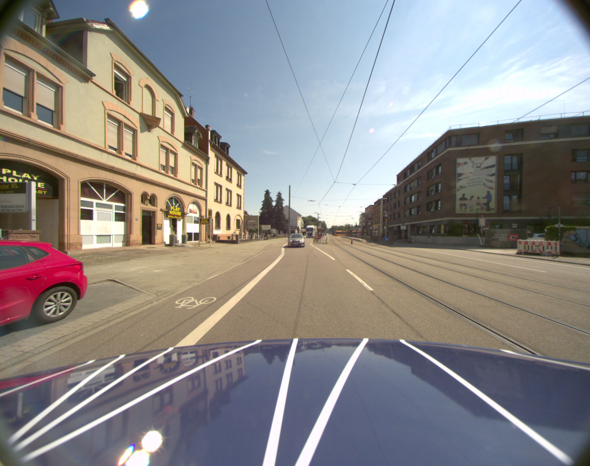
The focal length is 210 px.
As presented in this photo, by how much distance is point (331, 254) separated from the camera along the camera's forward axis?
620 inches

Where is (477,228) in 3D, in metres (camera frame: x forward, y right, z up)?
(29.16, 25.55, 0.97)

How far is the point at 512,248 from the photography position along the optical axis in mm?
21807

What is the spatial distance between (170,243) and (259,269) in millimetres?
10383

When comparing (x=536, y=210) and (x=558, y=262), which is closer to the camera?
(x=558, y=262)

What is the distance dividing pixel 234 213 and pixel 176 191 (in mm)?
12739

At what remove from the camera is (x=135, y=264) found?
9413 mm

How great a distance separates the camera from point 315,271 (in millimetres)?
8832

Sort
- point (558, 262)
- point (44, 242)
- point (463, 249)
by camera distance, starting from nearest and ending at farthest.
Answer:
point (44, 242)
point (558, 262)
point (463, 249)

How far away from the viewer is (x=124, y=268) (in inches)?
333

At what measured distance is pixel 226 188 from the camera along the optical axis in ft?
89.3

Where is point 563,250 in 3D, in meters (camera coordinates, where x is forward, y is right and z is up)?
(15.31, 19.79, -1.11)

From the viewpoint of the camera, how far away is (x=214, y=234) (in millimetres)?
24082

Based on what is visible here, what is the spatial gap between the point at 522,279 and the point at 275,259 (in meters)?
11.0

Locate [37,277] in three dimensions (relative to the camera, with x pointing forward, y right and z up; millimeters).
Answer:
(3429, -4279, -691)

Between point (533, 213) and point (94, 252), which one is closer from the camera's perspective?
point (94, 252)

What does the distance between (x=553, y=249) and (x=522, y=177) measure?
20.6 m

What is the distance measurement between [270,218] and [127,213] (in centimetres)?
5890

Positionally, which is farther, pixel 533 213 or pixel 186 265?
pixel 533 213

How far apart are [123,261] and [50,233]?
3.17 m

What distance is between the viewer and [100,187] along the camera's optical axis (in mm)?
11738

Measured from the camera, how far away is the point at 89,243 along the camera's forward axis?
1117 cm

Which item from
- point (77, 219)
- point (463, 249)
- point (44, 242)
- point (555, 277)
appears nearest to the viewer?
point (555, 277)
